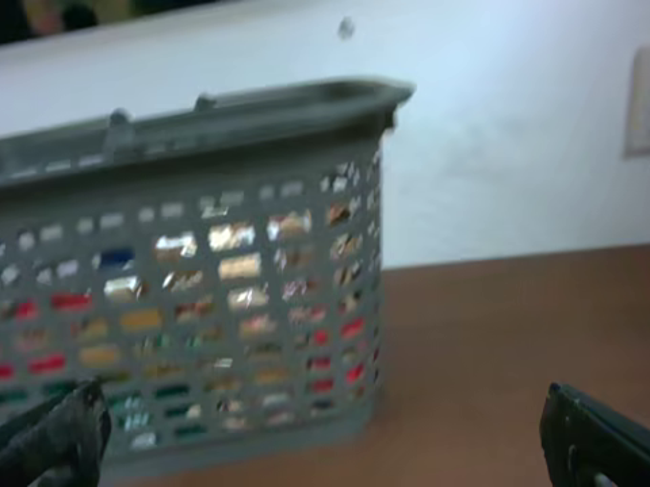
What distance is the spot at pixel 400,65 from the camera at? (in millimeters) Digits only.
553
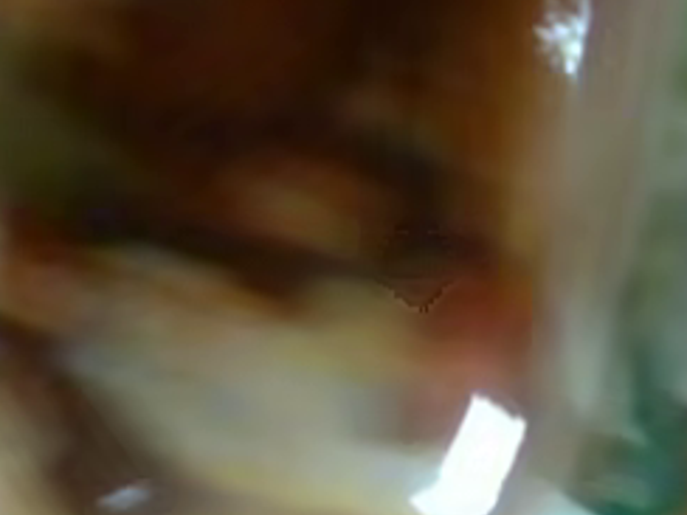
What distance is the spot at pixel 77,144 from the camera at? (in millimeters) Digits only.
87
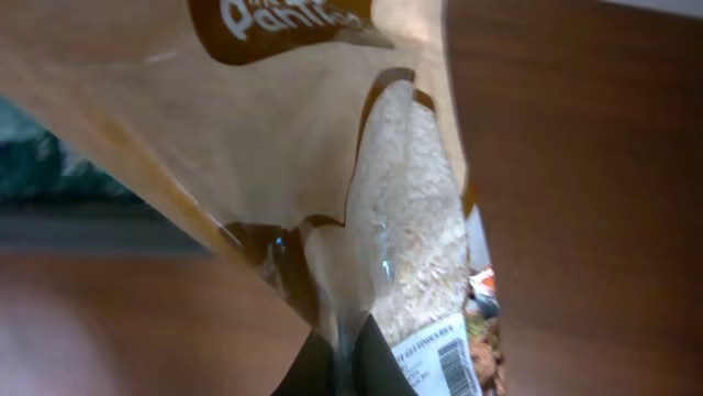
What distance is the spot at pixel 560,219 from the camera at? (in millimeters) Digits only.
429
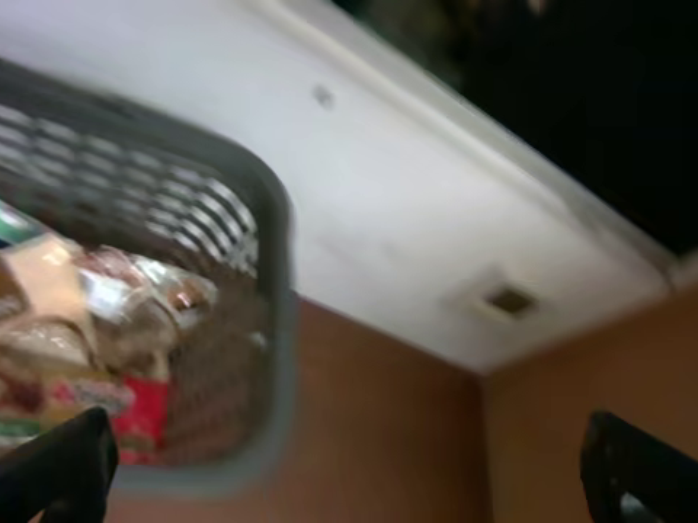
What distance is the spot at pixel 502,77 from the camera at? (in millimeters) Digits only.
519
